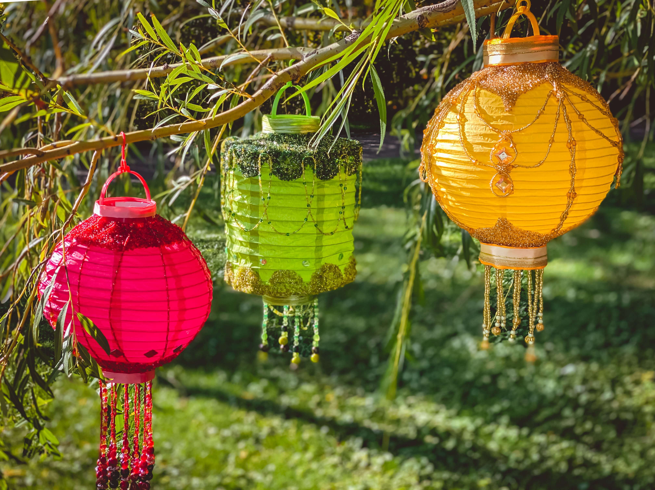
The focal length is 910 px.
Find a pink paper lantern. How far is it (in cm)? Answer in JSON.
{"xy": [131, 284], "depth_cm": 92.5}
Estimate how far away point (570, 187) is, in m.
0.937
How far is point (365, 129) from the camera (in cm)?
108.8
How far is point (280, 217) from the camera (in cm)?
102.6
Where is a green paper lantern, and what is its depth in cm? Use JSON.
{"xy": [289, 221], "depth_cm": 102.8}
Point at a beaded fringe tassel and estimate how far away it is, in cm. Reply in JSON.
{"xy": [502, 312], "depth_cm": 102.3}
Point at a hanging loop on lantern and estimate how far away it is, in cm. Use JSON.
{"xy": [124, 202], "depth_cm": 100.2}
